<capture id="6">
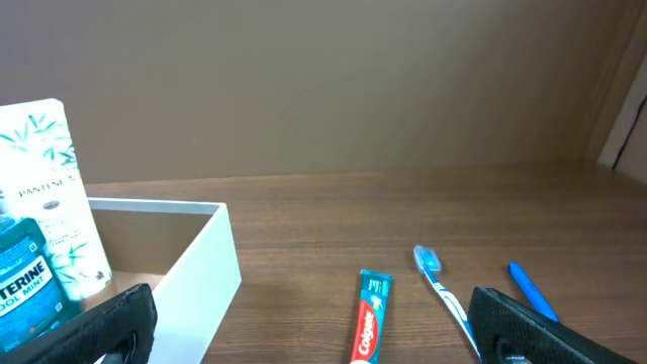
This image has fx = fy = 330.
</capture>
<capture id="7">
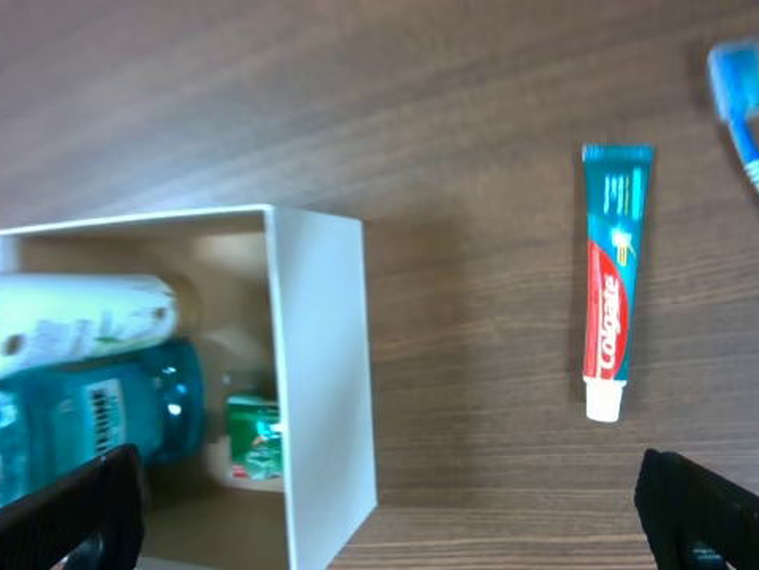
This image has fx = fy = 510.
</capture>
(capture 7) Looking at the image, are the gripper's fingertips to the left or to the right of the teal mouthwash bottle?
right
